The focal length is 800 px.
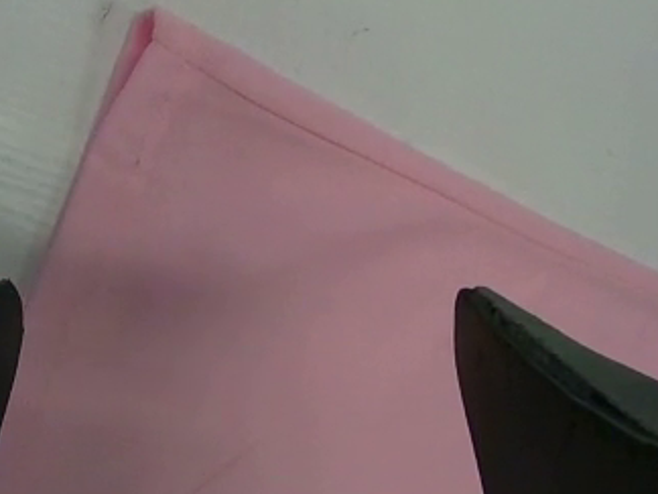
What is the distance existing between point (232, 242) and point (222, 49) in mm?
54

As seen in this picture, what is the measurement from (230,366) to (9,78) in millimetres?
99

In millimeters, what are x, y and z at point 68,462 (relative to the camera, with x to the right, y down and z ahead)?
(-67, 56, 204)

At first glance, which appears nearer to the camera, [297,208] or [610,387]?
[610,387]

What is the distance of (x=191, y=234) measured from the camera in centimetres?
21.9

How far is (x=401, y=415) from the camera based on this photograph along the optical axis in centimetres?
26.7

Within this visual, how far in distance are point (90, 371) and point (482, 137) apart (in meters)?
0.153

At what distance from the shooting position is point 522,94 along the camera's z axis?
0.288 m

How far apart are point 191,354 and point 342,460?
2.55 inches

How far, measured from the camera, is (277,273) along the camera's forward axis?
0.772ft

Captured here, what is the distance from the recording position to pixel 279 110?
0.759ft

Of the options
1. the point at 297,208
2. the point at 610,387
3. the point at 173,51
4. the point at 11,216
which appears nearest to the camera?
the point at 610,387

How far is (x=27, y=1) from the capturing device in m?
0.188

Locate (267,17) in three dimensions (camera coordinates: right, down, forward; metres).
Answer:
(-0.018, -0.066, 0.227)

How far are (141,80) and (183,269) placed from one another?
0.052 meters

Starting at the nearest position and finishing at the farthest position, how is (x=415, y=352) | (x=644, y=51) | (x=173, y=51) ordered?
(x=173, y=51), (x=415, y=352), (x=644, y=51)

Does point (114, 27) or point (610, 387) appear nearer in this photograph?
point (610, 387)

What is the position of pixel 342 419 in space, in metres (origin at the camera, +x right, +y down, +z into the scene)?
(0.004, 0.054, 0.253)

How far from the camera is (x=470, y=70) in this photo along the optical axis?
10.74 inches

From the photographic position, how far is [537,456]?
109 millimetres

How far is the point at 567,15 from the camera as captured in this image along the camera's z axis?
298mm

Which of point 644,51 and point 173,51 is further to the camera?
point 644,51

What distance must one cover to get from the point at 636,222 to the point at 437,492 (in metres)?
0.137
